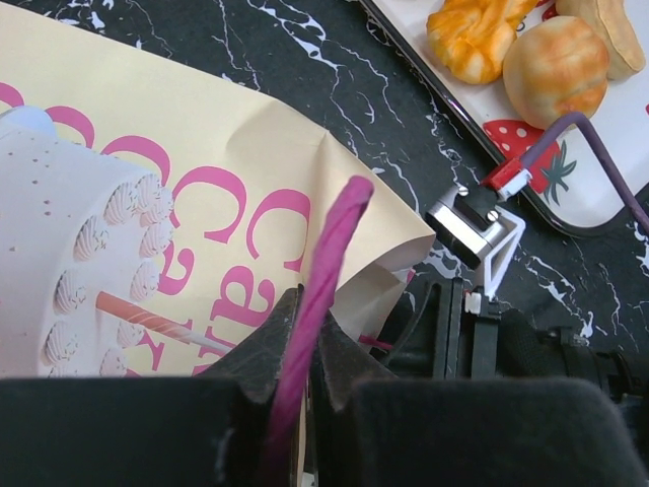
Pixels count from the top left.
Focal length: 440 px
Prompt: Could you tell me how far apart the point at (323, 88) and the point at (415, 206) really are?
A) 11.6 cm
B) 6.7 cm
Response: A) 11.6 cm

Prompt: I'm trying to figure out how much farther back the point at (384, 90) is than the point at (579, 351). Any idea?
A) 6.7 cm
B) 14.5 cm
Response: B) 14.5 cm

Prompt: Determine whether the point at (648, 238) is located at a distance greater than 20 cm from the camera.
A) No
B) Yes
Response: B) Yes

Prompt: What depth would a depth sensor at the camera report for the point at (415, 206)?
A) 34.2 cm
B) 7.5 cm
C) 3.5 cm
D) 16.0 cm
Response: A) 34.2 cm

Prompt: Please tell me the depth of the point at (323, 88) as seen from the camera.
A) 34.2 cm
B) 62.5 cm
C) 114.0 cm
Response: A) 34.2 cm

Prompt: From this vantage point, how far off is the point at (515, 305)?
A) 51.1 cm
B) 34.2 cm
Response: B) 34.2 cm

Prompt: Please verify whether the lens is less than 48 cm from the point at (172, 49).
A) No
B) Yes
Response: B) Yes

